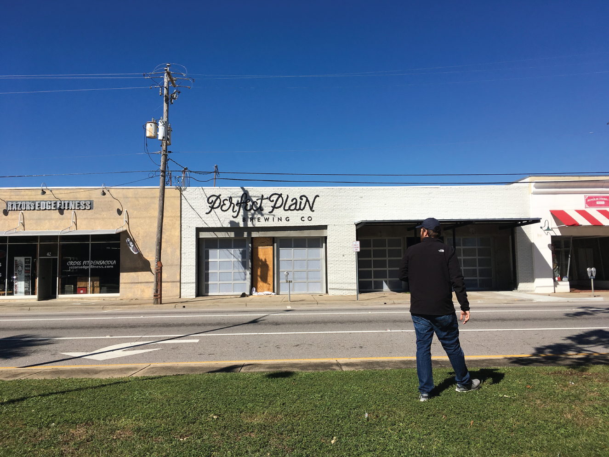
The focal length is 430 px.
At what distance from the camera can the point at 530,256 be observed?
21.4m

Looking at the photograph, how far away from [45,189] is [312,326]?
1653 cm

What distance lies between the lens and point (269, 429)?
3.88 m

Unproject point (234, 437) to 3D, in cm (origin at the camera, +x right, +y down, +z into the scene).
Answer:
(-61, 182, 374)

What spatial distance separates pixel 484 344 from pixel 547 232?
15619 mm

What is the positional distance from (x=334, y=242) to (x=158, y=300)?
849cm

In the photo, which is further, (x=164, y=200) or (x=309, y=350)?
(x=164, y=200)

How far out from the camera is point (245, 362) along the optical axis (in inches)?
279

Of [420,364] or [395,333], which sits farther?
[395,333]

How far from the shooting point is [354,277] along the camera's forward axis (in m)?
21.1

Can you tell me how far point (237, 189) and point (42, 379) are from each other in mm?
15728

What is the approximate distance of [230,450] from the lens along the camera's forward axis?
3.50 metres

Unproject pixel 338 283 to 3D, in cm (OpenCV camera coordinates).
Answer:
(167, 266, 2088)

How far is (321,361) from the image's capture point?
692cm

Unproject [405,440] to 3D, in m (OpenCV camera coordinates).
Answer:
(0.85, 1.78, 3.62)

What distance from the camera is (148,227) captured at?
20.8m

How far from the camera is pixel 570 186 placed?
21.5 metres

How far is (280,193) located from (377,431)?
17805mm

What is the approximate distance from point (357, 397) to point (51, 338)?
837 cm

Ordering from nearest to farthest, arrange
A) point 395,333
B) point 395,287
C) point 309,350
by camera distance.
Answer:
point 309,350
point 395,333
point 395,287

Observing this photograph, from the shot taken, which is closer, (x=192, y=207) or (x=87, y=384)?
(x=87, y=384)

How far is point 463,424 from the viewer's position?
12.9 feet

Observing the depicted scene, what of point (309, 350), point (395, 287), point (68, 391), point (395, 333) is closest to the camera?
point (68, 391)
